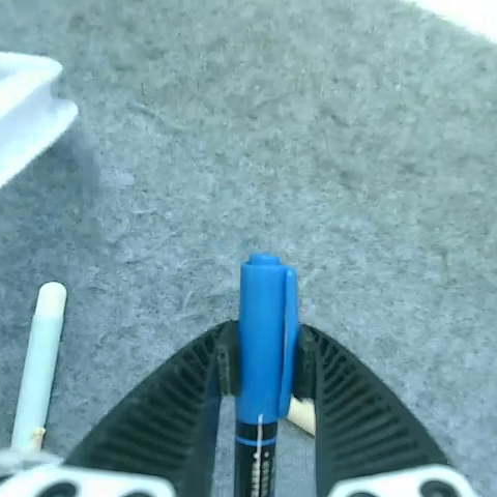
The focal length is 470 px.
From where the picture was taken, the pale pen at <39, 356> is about 20.6 centimeters away.
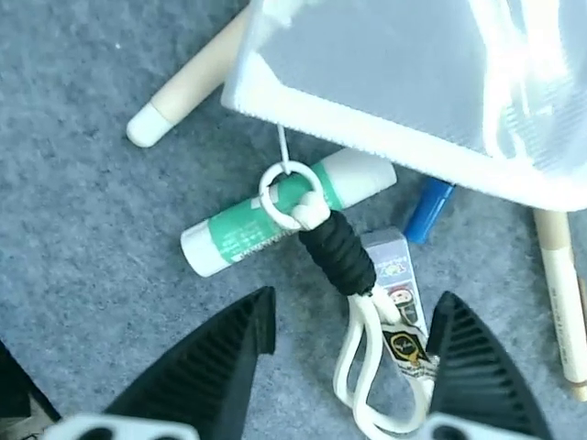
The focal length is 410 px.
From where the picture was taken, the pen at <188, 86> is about 14.3 centimeters away.
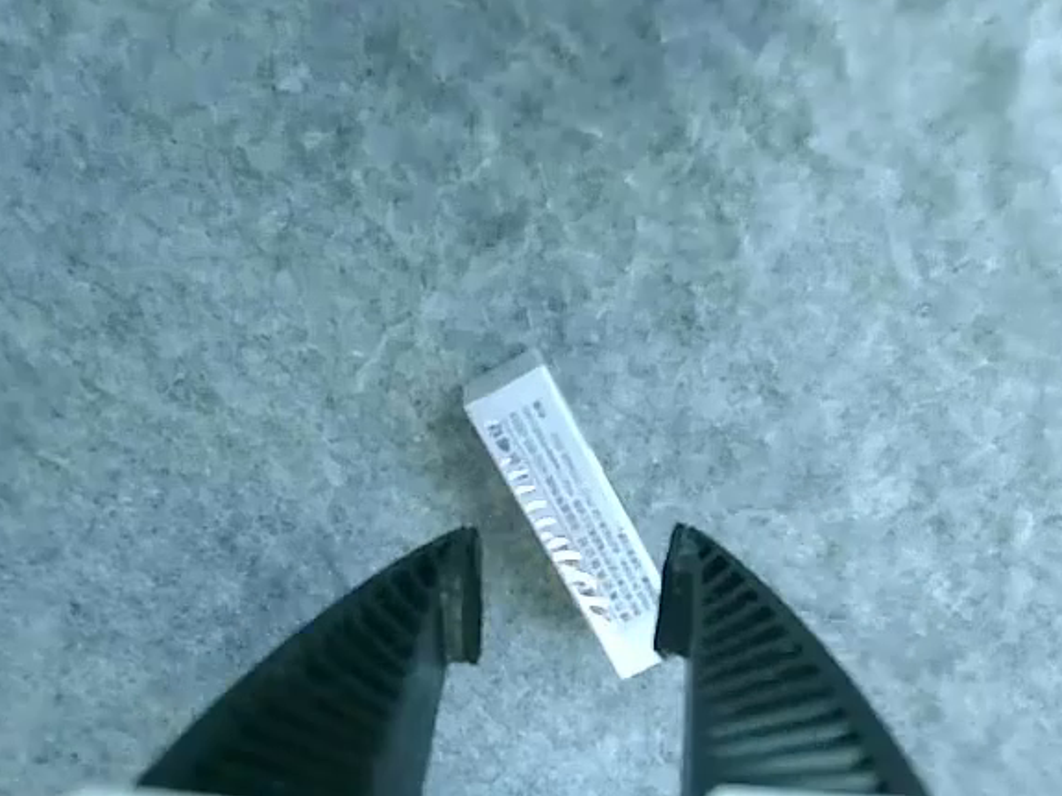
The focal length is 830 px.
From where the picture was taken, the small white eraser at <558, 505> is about 14.2 centimeters away.
